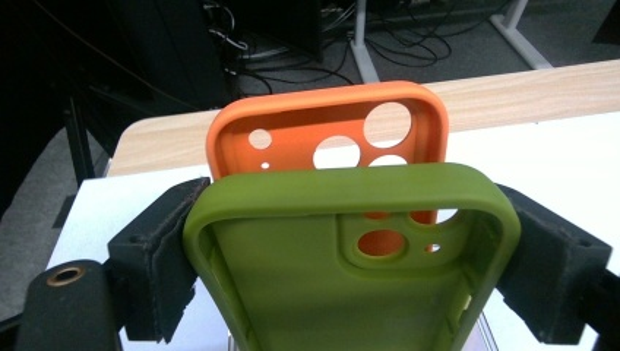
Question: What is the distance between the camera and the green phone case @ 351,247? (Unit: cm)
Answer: around 8.4 cm

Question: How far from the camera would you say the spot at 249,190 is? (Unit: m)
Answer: around 0.072 m

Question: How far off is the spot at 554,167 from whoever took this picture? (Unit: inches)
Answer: around 9.8 in

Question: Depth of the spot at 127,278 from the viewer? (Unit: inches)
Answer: around 2.6 in

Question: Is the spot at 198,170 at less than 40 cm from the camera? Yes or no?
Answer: yes

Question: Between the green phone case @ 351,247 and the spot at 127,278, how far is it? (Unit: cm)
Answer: around 5.2 cm

